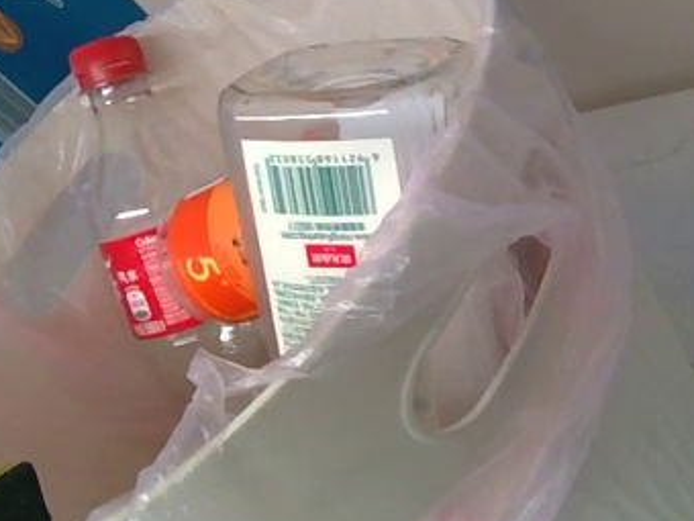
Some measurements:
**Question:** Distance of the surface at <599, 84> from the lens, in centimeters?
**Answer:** 59.6

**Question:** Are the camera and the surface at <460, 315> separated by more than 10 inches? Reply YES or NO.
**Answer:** NO.

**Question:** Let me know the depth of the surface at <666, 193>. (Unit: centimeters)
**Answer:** 51.6

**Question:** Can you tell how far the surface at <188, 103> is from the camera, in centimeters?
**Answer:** 38.7

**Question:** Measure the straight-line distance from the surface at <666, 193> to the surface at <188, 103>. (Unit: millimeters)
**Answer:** 317

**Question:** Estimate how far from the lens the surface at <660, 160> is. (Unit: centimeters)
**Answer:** 53.7

